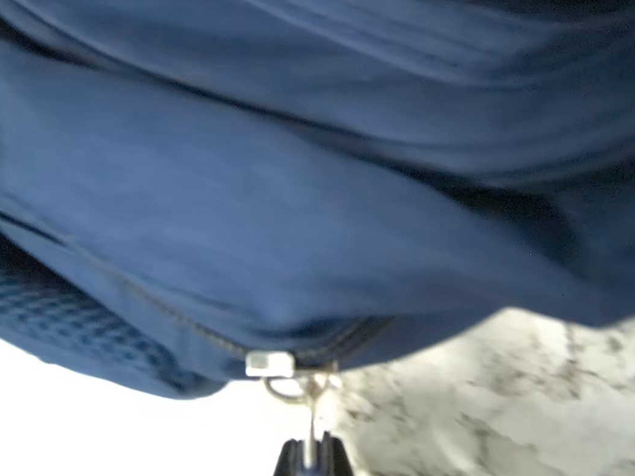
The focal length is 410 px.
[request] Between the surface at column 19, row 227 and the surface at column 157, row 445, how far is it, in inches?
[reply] 3.0 inches.
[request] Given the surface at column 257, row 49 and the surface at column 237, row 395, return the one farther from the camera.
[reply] The surface at column 237, row 395.
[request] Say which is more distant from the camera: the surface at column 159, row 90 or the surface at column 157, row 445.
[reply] The surface at column 157, row 445.
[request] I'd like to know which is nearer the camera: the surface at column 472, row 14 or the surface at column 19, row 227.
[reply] The surface at column 472, row 14.
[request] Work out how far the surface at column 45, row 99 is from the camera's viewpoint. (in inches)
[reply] 3.5 inches.
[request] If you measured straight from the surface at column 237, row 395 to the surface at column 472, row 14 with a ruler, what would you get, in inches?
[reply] 4.4 inches.
